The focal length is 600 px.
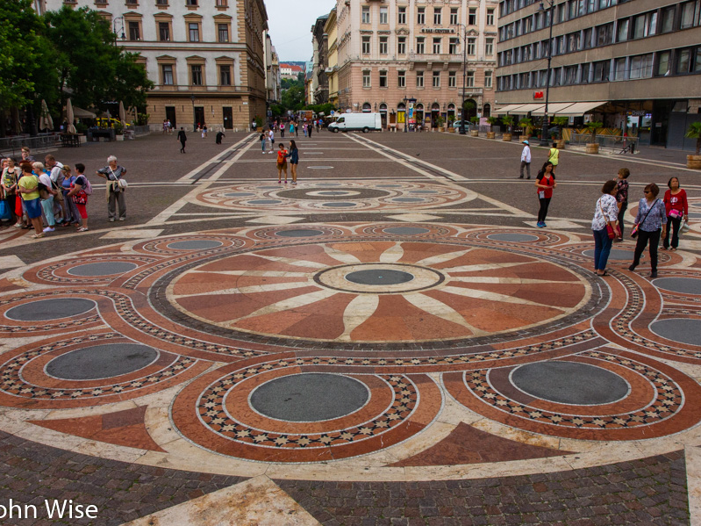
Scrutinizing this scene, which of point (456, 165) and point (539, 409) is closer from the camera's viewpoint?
point (539, 409)

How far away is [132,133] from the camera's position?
65.1 m

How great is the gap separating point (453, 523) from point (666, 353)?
450 cm

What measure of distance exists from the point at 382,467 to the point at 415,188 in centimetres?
1936

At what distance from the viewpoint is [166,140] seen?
2401 inches

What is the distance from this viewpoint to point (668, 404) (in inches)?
244

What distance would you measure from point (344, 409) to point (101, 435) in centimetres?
232

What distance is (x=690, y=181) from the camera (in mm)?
25868

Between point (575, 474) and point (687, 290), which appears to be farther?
point (687, 290)

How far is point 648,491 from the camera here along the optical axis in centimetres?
476

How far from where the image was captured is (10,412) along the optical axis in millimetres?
6275

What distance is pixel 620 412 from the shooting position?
238 inches

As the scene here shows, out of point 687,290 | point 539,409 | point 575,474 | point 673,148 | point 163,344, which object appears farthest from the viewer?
point 673,148

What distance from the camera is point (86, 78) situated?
55.7 meters

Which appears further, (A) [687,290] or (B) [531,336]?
(A) [687,290]

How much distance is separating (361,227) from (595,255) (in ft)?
20.5

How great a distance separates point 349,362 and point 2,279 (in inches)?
291

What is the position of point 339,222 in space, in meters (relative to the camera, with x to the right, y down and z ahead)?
(-0.28, -1.09, 16.35)

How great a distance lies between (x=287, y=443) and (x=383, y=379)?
1621 millimetres

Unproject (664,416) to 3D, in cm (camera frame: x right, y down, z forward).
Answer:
(316, 154, 594)

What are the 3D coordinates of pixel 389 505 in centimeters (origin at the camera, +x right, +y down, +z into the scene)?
(31, 188, 468)

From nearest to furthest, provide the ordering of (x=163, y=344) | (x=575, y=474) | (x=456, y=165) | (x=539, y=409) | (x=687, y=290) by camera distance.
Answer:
1. (x=575, y=474)
2. (x=539, y=409)
3. (x=163, y=344)
4. (x=687, y=290)
5. (x=456, y=165)

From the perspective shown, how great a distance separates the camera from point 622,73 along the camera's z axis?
167 ft
